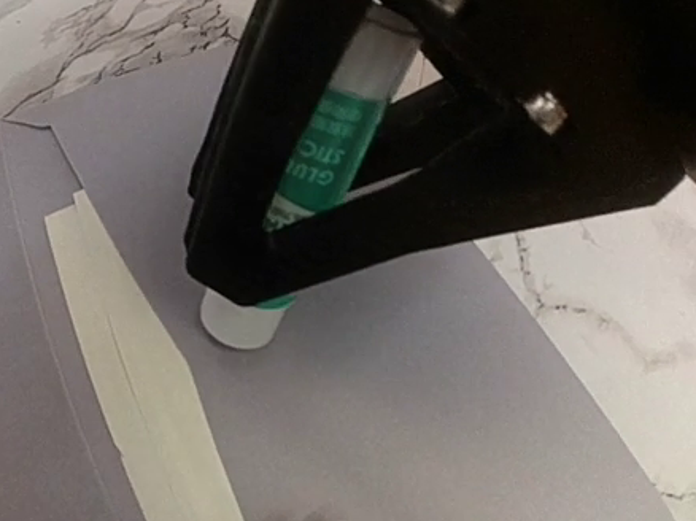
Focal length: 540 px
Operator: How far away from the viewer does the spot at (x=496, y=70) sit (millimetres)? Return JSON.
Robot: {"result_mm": 64}
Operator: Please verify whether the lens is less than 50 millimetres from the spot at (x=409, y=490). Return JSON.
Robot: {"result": false}
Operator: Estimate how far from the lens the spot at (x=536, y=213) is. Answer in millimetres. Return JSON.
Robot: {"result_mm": 80}
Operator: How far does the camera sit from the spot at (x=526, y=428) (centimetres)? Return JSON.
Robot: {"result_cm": 11.7}
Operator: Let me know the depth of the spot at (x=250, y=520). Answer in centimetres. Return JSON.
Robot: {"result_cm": 9.8}
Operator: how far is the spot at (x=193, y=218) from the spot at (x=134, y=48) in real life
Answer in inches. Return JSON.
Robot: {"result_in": 5.0}
